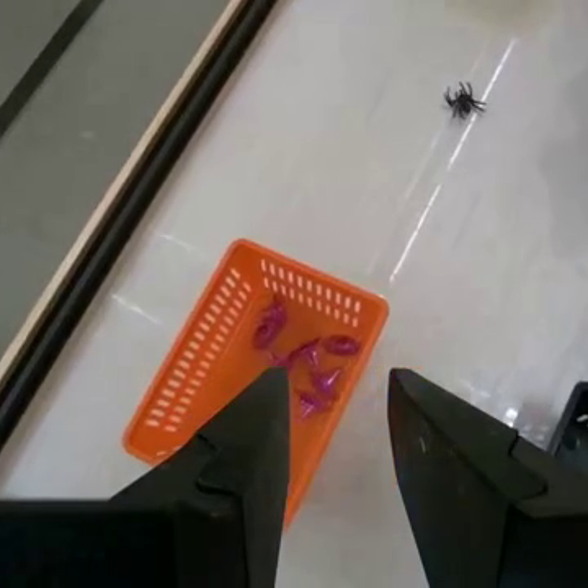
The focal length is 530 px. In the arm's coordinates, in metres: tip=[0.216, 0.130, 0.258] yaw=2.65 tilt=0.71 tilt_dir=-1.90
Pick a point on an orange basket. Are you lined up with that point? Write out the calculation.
Orange basket: pixel (213, 361)
Spot straight below the gripper: (364, 463)
Offset right in the image ≈ -0.104 m
Offset up in the image ≈ 0.070 m
Image right, in the arm's axes = (cos(yaw), sin(yaw)) = (cos(2.65), sin(2.65)) = (-0.882, 0.472)
Image up, in the arm's axes = (-sin(yaw), cos(yaw)) = (-0.472, -0.882)
Move = offset right × image right + offset up × image up = -0.104 × (-0.882, 0.472) + 0.070 × (-0.472, -0.882) = (0.059, -0.111) m
New position = tip + move = (0.216, 0.130) + (0.059, -0.111) = (0.275, 0.019) m
Length of the move = √(0.059² + (-0.111)²) = 0.126 m
Lined up (within 0.02 m)? 0.126 ≥ 0.02, so no
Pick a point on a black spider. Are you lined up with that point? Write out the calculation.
Black spider: pixel (463, 103)
Spot straight below the gripper: (364, 463)
Offset right in the image ≈ 0.094 m
Offset up in the image ≈ 0.275 m
Image right, in the arm's axes = (cos(yaw), sin(yaw)) = (cos(2.65), sin(2.65)) = (-0.882, 0.472)
Image up, in the arm's axes = (-sin(yaw), cos(yaw)) = (-0.472, -0.882)
Move = offset right × image right + offset up × image up = 0.094 × (-0.882, 0.472) + 0.275 × (-0.472, -0.882) = (-0.213, -0.198) m
New position = tip + move = (0.216, 0.130) + (-0.213, -0.198) = (0.003, -0.068) m
Length of the move = √((-0.213)² + (-0.198)²) = 0.291 m
Lined up (within 0.02 m)? 0.291 ≥ 0.02, so no
